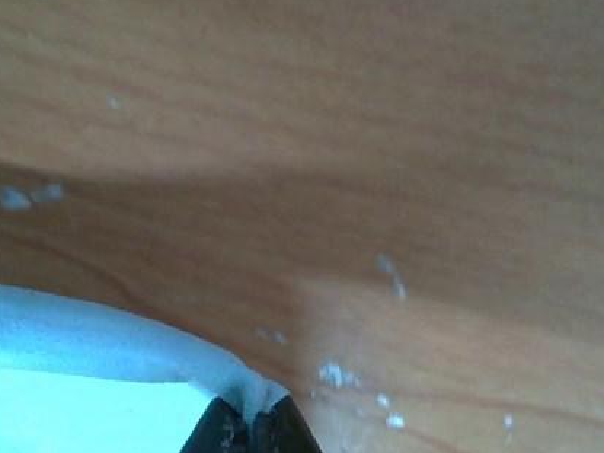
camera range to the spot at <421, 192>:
118 mm
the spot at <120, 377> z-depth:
115 mm
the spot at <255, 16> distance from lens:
111 mm
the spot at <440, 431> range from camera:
130 mm
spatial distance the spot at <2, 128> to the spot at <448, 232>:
98 mm
